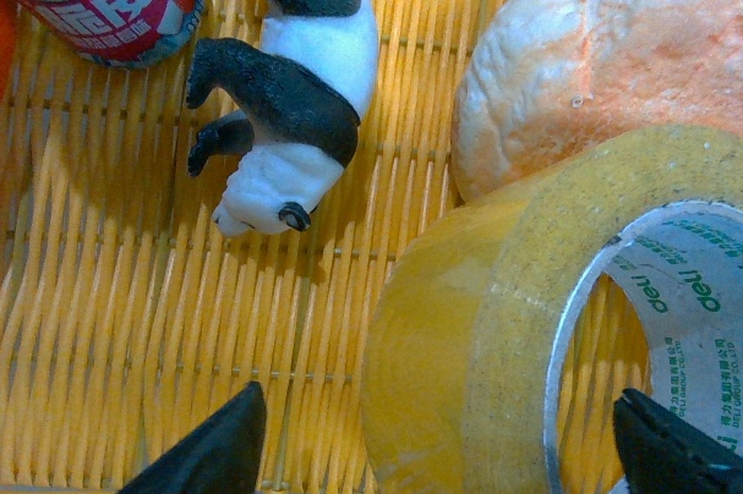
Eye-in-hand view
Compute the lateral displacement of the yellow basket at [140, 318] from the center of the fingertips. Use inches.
From here, 3 in left.
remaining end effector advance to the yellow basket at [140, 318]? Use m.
About 0.05 m.
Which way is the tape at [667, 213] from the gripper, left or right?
Right for the tape at [667, 213].
